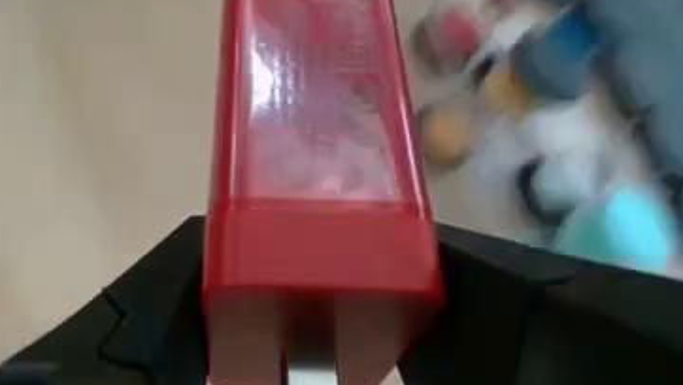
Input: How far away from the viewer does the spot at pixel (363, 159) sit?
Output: around 80 mm
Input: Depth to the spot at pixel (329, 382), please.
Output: around 85 mm
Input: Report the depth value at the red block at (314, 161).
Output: around 78 mm
